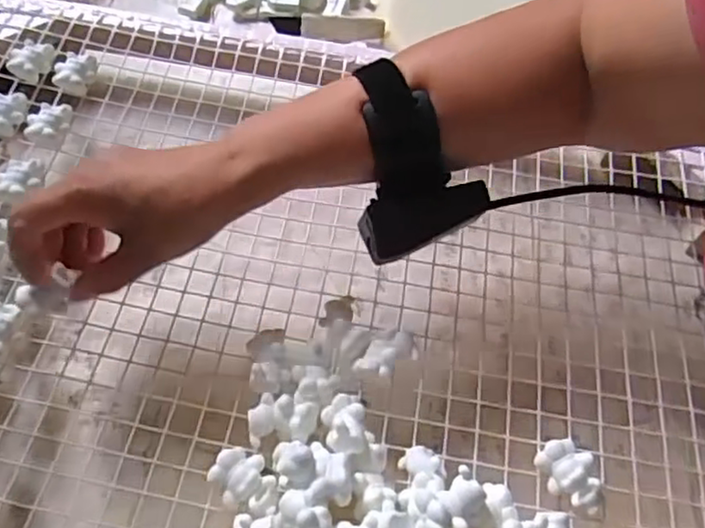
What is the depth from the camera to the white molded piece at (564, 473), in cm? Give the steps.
Opposite edges: (537, 450), (603, 501)
Actual size parallel to the image plane ≈ 4.1 cm
Size in the image = √((603 - 537)² + (501 - 450)²) = 83 px
Focal length ≈ 670 px
Depth = focal length × actual size / size in the image = 670 × 4.1 / 83 = 33.1 cm
